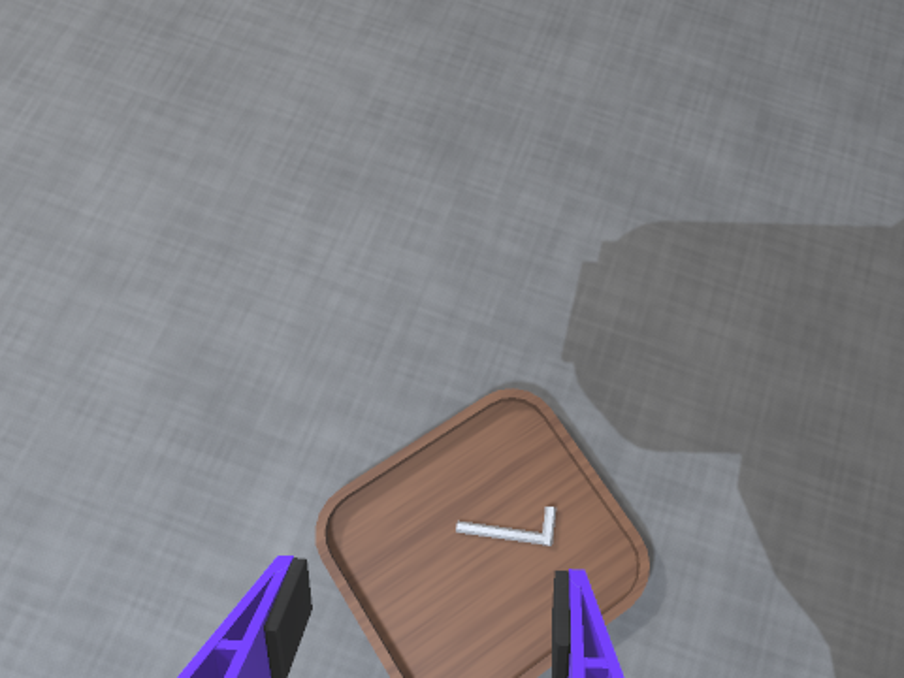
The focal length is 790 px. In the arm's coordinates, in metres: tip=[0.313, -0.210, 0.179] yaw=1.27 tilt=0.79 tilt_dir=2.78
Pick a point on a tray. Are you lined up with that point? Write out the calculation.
Tray: pixel (477, 581)
Going straight down, the gripper lands at: (454, 602)
Gap right in the image ~ 0.009 m
Gap up in the image ~ 0.009 m
Image right, in the arm's axes = (cos(yaw), sin(yaw)) = (cos(1.27), sin(1.27)) = (0.296, 0.955)
Image up, in the arm's axes = (-sin(yaw), cos(yaw)) = (-0.955, 0.296)
Move = gap right * image right + gap up * image up = 0.009 * (0.296, 0.955) + 0.009 * (-0.955, 0.296) = (-0.006, 0.011) m
Target = tip + move = (0.313, -0.210) + (-0.006, 0.011) = (0.307, -0.199) m
Distance to move = sqrt((-0.006)**2 + 0.011**2) = 0.013 m
Lined up (within 0.02 m)? 0.013 < 0.02, so yes
